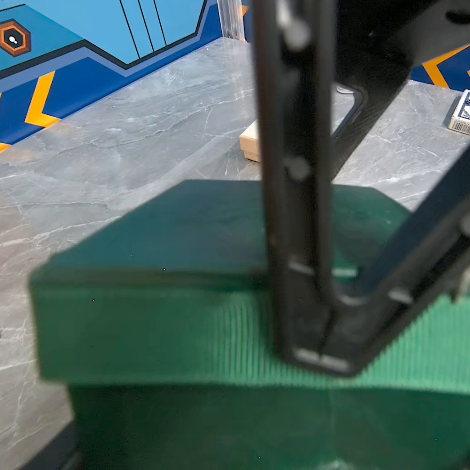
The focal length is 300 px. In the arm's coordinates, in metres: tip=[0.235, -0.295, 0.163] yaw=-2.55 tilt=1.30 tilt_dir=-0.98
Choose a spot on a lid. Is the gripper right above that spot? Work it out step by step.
Lid: at (185, 332)
Where the gripper would land: (281, 365)
Gap right in the picture: about -0.016 m
Gap up in the picture: about -0.012 m (measured parallel to the ground, though from here the point appears above the landing spot)
Picture right, in the arm's axes = (cos(yaw), sin(yaw)) = (cos(-2.55), sin(-2.55)) = (-0.830, -0.558)
Picture up, in the arm's axes = (-sin(yaw), cos(yaw)) = (0.558, -0.830)
Move = gap right * picture right + gap up * picture up = -0.016 * (-0.830, -0.558) + (-0.012) * (0.558, -0.830) = (0.007, 0.019) m
Goal = tip + move = (0.235, -0.295) + (0.007, 0.019) = (0.242, -0.276) m
Length of the move = sqrt(0.007^2 + 0.019^2) = 0.02025 m
Lined up (within 0.02 m)? 0.02025 >= 0.02, so no
